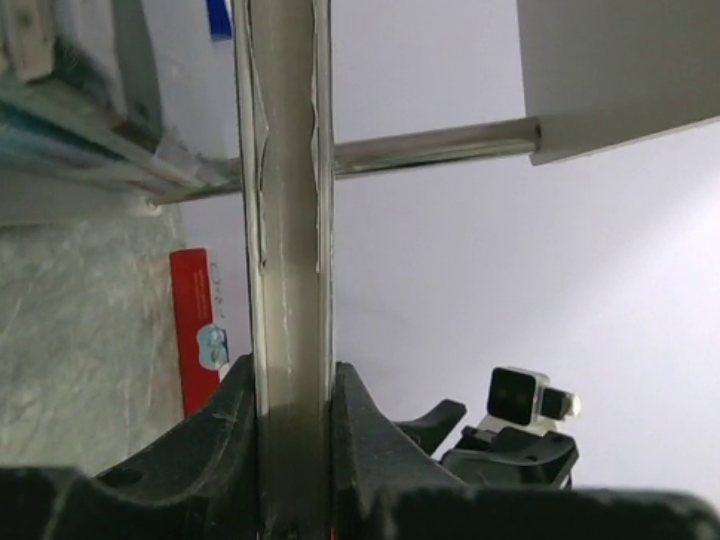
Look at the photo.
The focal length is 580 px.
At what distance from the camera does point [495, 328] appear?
~750 millimetres

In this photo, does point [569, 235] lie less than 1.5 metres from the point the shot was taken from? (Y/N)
Y

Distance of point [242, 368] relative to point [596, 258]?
~693 millimetres

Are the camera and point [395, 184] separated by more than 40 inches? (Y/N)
N

